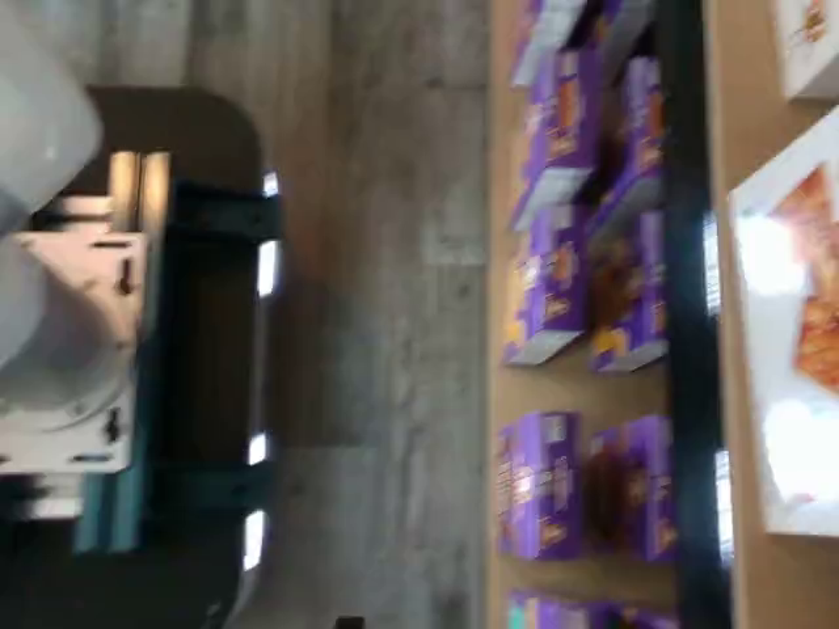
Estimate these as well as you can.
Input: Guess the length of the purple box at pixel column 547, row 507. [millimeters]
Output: 137 mm
